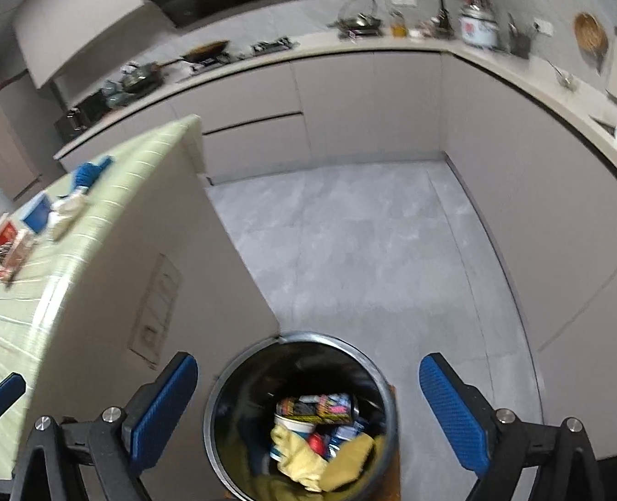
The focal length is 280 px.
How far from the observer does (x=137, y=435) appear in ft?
0.179

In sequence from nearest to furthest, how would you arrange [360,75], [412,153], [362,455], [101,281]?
[101,281]
[362,455]
[360,75]
[412,153]

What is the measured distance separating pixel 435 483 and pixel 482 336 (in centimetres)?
58.8

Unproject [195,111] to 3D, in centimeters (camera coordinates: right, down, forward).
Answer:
(-68.6, -87.3, 149.1)

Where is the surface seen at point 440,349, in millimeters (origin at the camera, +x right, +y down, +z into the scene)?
(500, 363, 926)

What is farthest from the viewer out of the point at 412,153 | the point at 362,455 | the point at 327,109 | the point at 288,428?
the point at 412,153

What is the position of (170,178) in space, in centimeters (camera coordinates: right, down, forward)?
(-25.8, -14.1, 47.5)

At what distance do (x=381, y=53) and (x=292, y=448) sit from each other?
64.97 inches

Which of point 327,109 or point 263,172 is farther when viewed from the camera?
point 263,172

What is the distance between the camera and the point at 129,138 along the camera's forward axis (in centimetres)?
159.0

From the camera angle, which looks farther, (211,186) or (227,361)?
(211,186)

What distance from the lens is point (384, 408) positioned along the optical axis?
273 mm

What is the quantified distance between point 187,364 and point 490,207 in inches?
54.77

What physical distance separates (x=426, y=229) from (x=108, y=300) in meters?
1.344

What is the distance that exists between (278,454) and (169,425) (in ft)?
1.374

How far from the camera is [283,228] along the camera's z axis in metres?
1.503

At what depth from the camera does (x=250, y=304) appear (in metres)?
0.856

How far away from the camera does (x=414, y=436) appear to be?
29.01 inches

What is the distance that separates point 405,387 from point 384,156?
139.0 centimetres

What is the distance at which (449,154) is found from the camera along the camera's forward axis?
153.0 centimetres

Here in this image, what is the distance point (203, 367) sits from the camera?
1.779ft

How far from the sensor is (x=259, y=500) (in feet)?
0.740

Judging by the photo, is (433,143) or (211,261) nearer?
(211,261)
